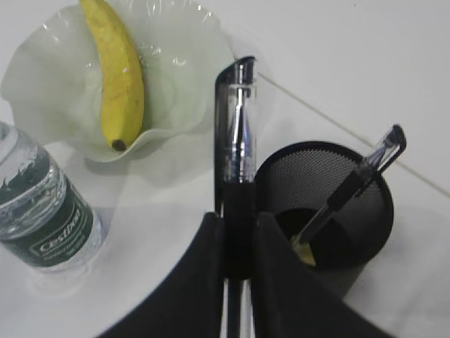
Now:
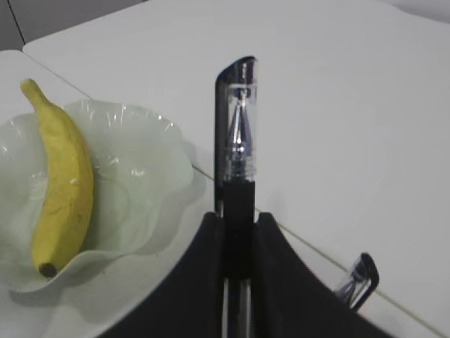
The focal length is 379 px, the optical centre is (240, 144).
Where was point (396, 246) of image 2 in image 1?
[421, 127]
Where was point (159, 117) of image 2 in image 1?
[198, 7]
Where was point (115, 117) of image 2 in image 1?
[153, 7]
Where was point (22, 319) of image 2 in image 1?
[99, 184]
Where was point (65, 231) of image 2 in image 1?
[127, 114]
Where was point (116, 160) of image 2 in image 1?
[158, 50]
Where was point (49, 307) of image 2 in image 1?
[121, 175]
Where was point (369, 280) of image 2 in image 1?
[397, 146]
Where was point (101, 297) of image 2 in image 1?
[162, 168]
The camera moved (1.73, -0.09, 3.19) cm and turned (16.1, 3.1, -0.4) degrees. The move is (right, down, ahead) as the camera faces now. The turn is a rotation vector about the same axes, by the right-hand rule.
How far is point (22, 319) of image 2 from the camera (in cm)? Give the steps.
Match in image 1: (99, 184)
Lens distortion: small
With the camera's turn undone = (99, 184) rotated by (-16.1, -3.1, 0.4) degrees = (63, 299)
Disparity in x = 63 - 22 = 41 px
Pixels from centre = 63 - 240 = -177 px
Depth = (focal length × move right - pixels from centre × move ahead) / disparity = (379 × 1.73 - (-177) × 3.19) / 41 = (655.67 - (-564.63)) / 41 = 1220.3 / 41 = 29.8 cm
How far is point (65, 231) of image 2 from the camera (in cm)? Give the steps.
Match in image 1: (127, 114)
Lens distortion: small
With the camera's turn undone = (127, 114) rotated by (-16.1, -3.1, 0.4) degrees = (102, 221)
Disparity in x = 102 - 65 = 37 px
Pixels from centre = 102 - 240 = -138 px
Depth = (focal length × move right - pixels from centre × move ahead) / disparity = (379 × 1.73 - (-138) × 3.19) / 37 = (655.67 - (-440.22)) / 37 = 1095.89 / 37 = 29.6 cm
